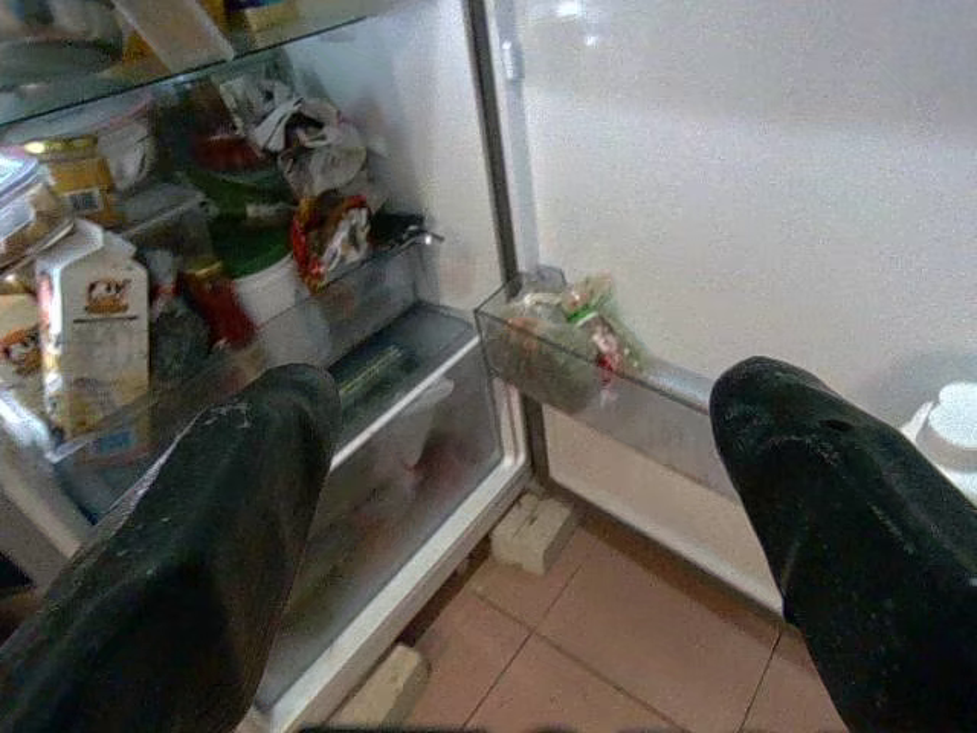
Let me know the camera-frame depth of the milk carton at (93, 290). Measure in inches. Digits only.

20.9

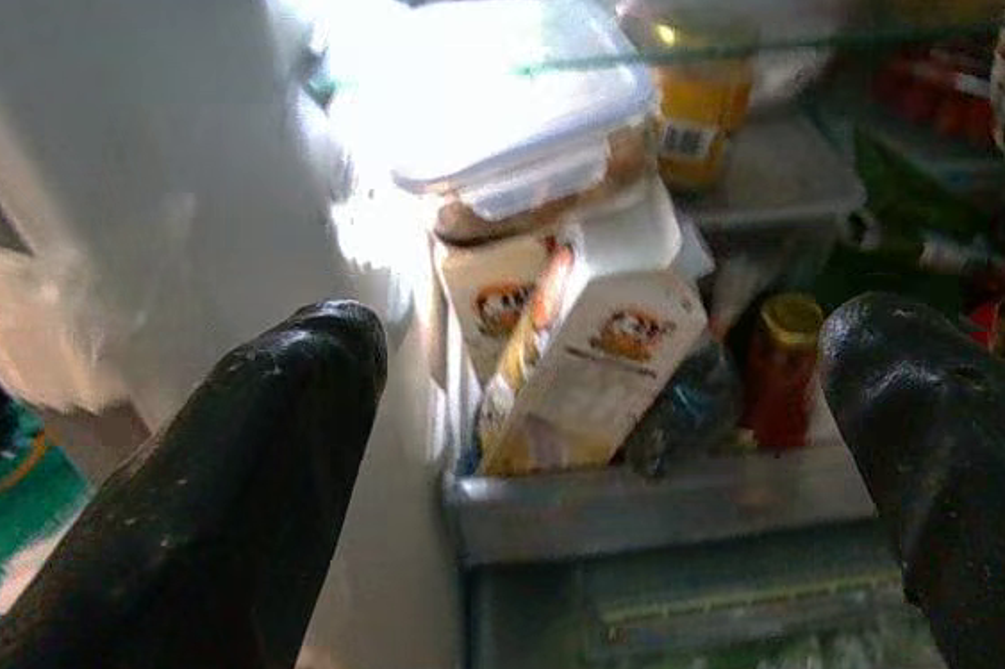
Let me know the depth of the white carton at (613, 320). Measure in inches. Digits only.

14.0

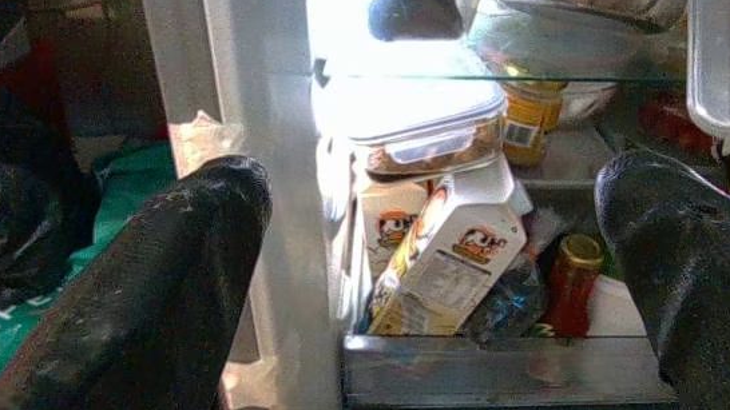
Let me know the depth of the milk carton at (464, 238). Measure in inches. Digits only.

17.1

